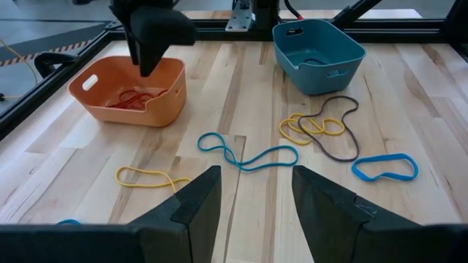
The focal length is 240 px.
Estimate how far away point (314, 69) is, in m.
0.331
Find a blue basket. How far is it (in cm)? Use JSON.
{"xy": [320, 55], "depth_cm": 44.3}
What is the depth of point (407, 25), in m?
0.493
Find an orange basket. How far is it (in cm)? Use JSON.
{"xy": [110, 79], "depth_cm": 39.1}
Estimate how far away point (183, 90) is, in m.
0.360
